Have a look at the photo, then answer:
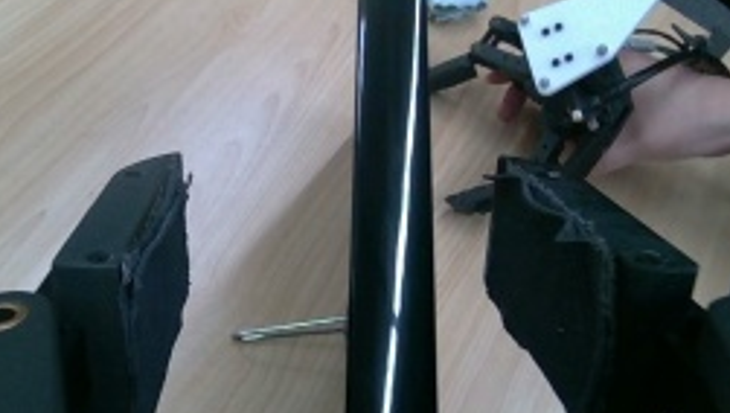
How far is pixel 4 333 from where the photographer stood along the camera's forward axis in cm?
6.3

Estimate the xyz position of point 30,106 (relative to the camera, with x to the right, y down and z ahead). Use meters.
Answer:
(-0.216, -0.065, 0.380)

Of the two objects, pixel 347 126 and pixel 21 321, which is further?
pixel 347 126

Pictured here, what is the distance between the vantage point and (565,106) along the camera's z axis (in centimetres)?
38.5

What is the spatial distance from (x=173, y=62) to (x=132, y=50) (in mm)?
29

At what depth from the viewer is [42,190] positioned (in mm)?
362

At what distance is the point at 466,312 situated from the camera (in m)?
0.425

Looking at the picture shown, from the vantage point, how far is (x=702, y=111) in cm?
41.3

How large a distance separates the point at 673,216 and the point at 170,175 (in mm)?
496

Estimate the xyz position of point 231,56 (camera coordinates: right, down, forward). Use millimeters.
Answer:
(-97, -108, 444)

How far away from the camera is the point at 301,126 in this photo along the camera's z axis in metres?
0.440

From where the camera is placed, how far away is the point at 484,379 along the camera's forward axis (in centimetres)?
41.0

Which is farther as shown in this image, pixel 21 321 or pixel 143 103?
pixel 143 103

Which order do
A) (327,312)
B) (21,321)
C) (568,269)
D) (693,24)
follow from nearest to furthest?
(21,321)
(568,269)
(327,312)
(693,24)

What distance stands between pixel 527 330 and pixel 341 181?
0.340 metres

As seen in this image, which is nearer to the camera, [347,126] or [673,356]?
[673,356]

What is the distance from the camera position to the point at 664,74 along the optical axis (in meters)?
0.412

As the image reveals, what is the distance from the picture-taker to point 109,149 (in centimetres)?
38.7

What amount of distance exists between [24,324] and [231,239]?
330 mm

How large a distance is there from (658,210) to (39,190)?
1.461 feet

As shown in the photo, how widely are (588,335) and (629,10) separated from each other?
32.1 cm

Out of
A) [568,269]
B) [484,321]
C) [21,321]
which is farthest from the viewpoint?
[484,321]

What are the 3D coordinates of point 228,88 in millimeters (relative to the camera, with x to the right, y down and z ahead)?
(-97, -83, 433)
